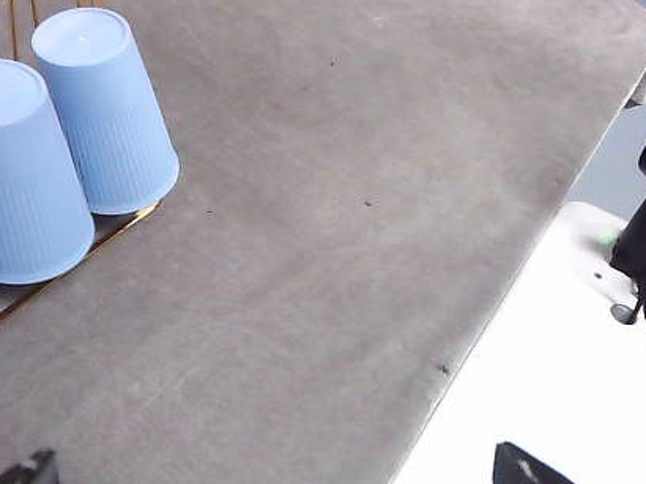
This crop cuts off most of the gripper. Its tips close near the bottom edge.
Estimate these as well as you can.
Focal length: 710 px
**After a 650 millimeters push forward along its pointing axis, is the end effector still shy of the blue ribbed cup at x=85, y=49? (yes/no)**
no

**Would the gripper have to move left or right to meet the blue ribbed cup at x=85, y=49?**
left

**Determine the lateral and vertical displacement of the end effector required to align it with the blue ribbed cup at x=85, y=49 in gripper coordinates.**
left by 109 millimeters and up by 59 millimeters

